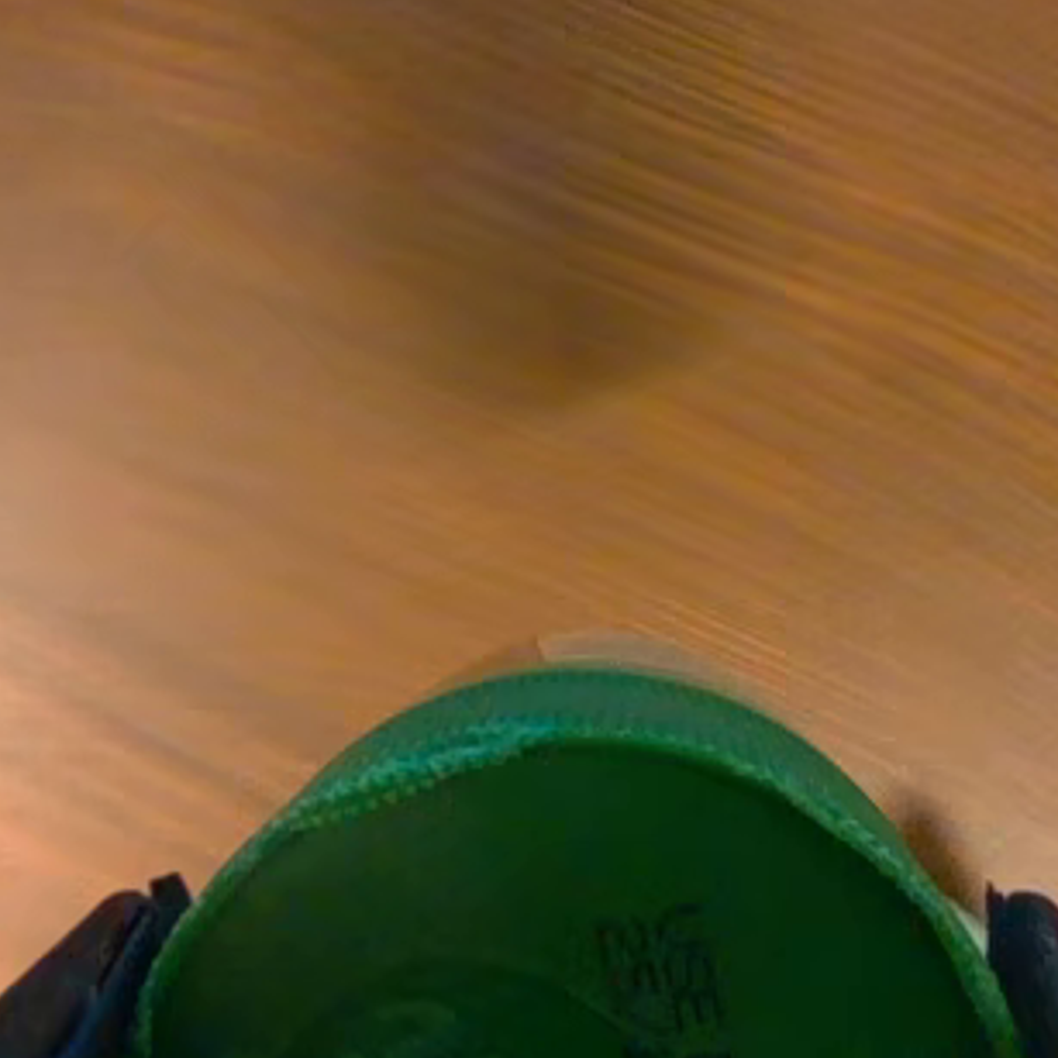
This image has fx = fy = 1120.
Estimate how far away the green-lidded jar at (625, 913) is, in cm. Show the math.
True size ~ 5.1 cm
Endpoints: (191, 913), (952, 913)
Size in the image = 952 - 191 = 761 px
Depth = focal length * true size / size in the image = 1120 * 5.1 / 761 = 7.5 cm
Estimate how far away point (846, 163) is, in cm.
22.8
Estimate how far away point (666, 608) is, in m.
0.247
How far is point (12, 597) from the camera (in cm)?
27.6
